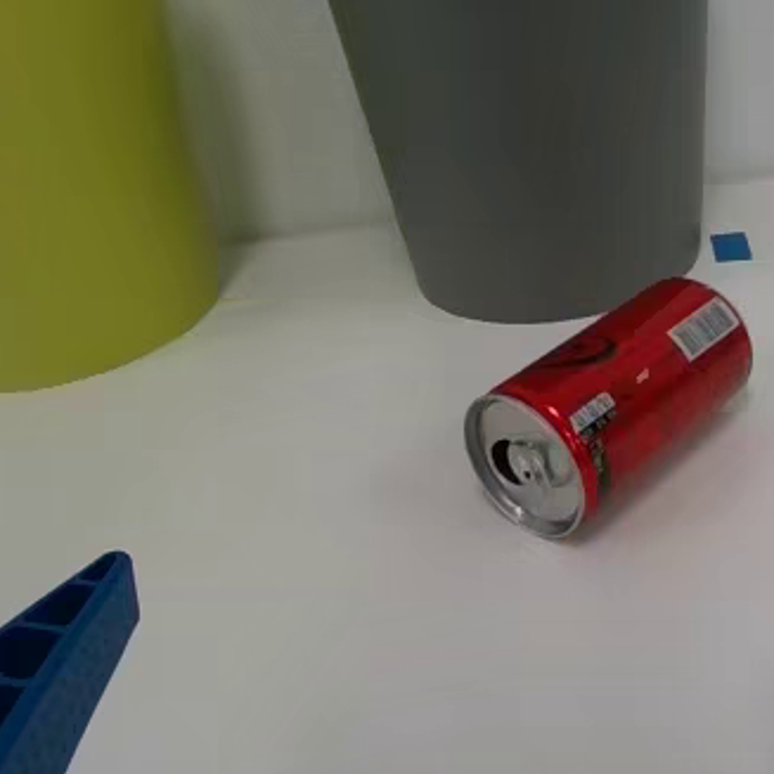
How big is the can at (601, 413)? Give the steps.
Physical span ≈ 11.1 cm
Opposite edges: (486, 491), (742, 321)
Apparent span = √((742 - 486)² + (491 - 321)²) = 307 px
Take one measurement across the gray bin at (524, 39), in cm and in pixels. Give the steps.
Physical span ≈ 16.1 cm
Opposite edges: (361, 94), (706, 19)
Apparent span = √((706 - 361)² + (94 - 19)²) = 353 px
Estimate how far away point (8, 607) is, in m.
0.320
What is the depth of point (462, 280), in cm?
45.8
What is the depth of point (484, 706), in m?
0.251
